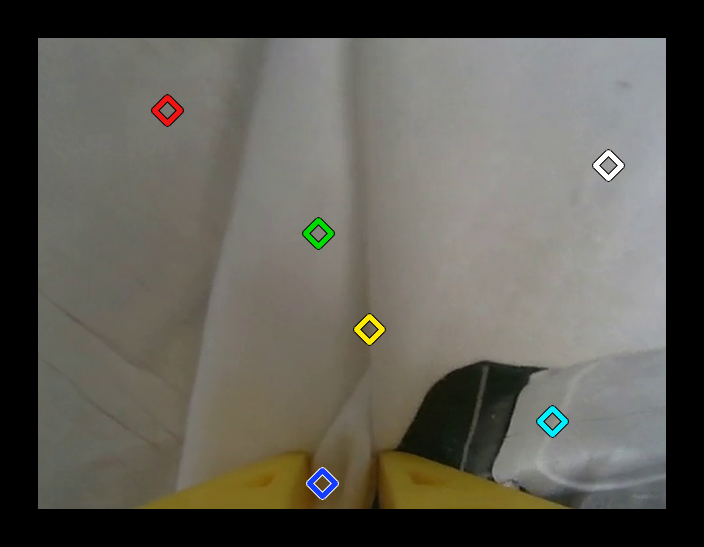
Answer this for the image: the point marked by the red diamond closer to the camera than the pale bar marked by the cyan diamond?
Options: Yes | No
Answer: Yes
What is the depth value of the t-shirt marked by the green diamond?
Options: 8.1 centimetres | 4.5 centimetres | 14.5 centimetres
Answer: 8.1 centimetres
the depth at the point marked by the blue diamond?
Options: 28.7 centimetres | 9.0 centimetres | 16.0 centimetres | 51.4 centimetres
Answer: 9.0 centimetres
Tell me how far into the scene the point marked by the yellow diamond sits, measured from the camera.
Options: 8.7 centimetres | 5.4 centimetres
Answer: 8.7 centimetres
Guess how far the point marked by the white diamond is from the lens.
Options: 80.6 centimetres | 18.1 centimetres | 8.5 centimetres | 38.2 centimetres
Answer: 8.5 centimetres
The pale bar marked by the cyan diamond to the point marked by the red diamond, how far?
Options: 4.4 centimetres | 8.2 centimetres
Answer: 8.2 centimetres
